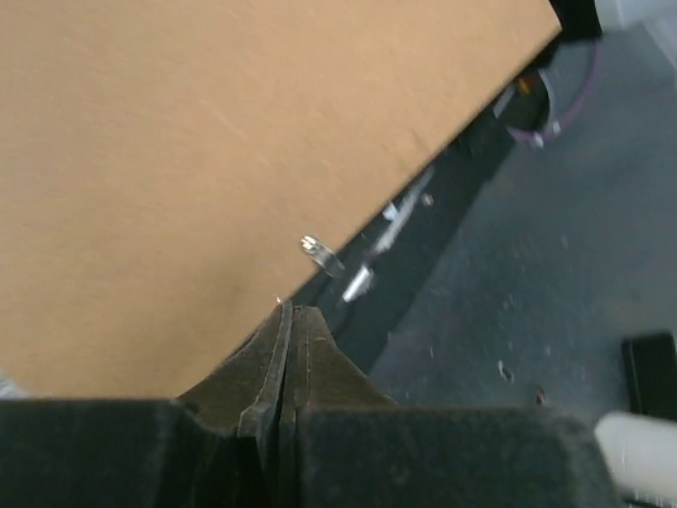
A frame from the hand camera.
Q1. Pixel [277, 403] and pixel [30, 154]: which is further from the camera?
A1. pixel [30, 154]

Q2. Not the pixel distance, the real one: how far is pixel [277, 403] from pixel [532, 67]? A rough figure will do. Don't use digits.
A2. forty-eight centimetres

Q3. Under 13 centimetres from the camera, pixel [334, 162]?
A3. no

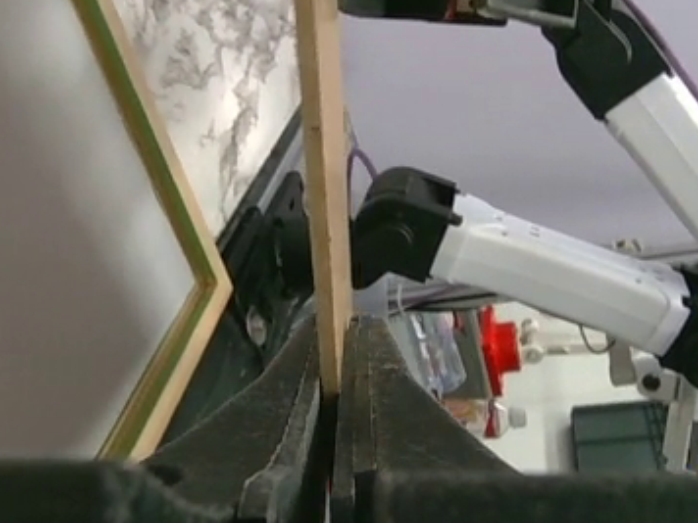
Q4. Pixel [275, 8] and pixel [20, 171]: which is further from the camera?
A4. pixel [275, 8]

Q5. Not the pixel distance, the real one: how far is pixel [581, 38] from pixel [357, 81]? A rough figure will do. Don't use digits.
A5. forty-three centimetres

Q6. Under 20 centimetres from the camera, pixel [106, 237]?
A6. no

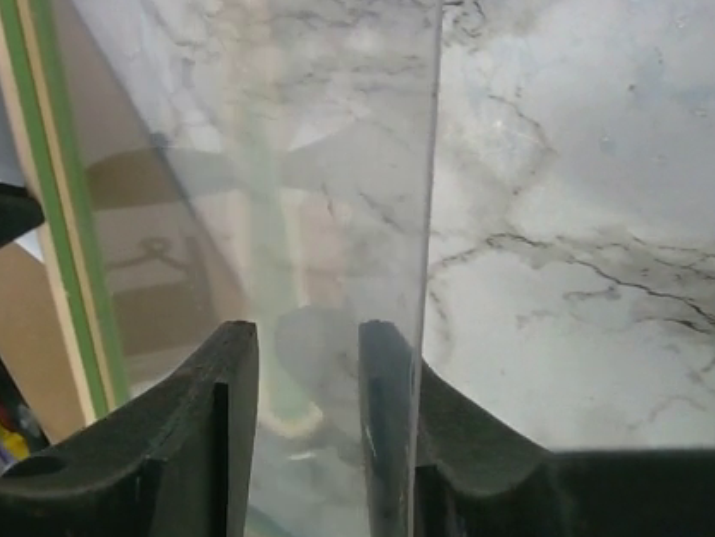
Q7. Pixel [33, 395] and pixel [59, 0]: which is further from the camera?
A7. pixel [33, 395]

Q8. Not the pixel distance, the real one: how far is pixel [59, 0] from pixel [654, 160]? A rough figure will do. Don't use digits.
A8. twenty-five centimetres

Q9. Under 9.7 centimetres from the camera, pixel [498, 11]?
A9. no

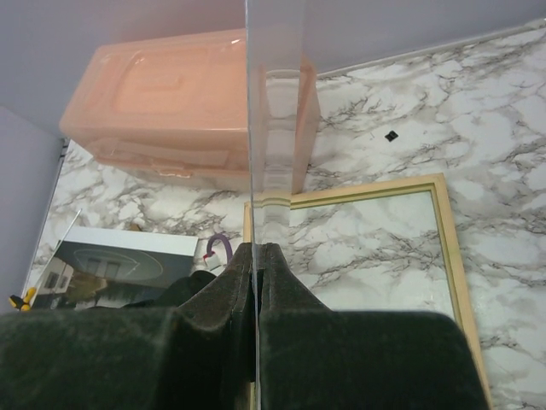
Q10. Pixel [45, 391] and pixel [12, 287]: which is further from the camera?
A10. pixel [12, 287]

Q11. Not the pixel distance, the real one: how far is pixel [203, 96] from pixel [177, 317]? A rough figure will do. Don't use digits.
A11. forty-eight centimetres

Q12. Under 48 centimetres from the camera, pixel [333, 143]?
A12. no

